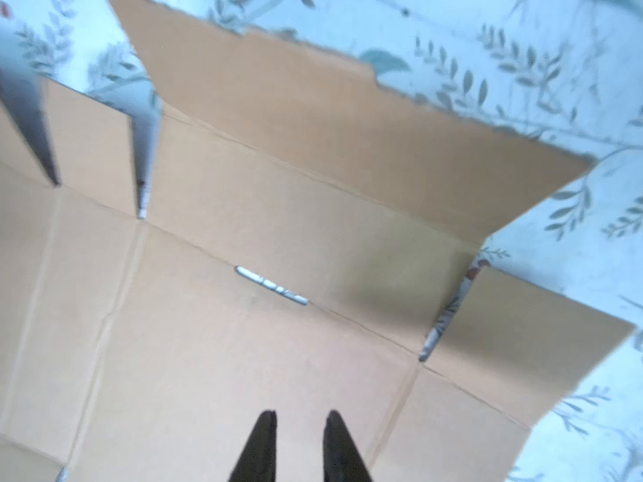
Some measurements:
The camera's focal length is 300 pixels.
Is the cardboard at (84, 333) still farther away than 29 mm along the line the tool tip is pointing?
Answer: Yes
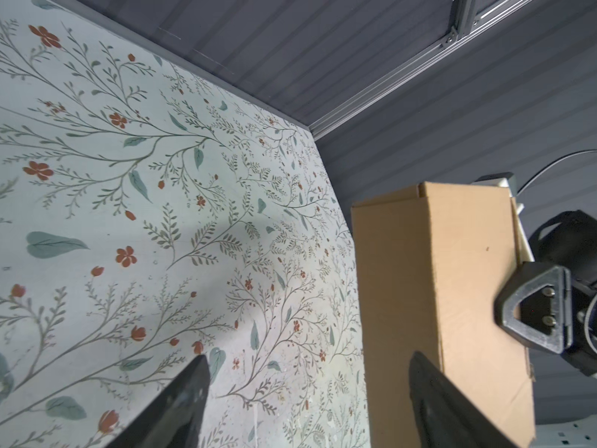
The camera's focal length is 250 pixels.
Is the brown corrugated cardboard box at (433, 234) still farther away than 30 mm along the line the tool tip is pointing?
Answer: Yes
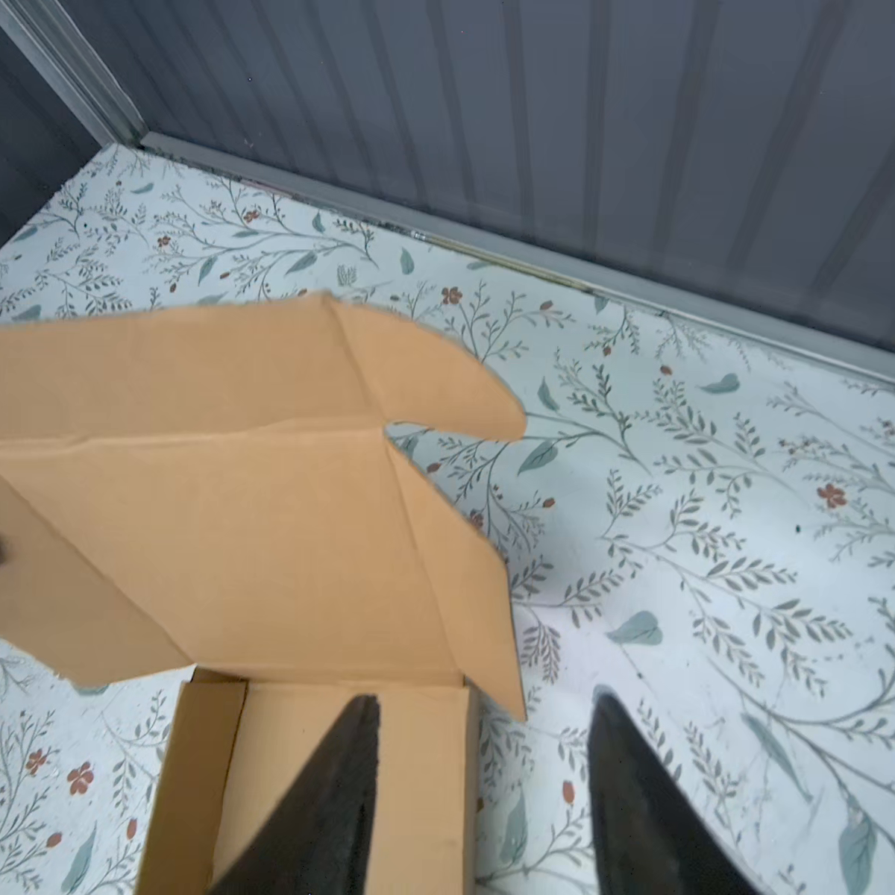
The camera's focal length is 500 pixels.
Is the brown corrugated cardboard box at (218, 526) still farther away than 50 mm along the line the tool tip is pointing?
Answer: Yes
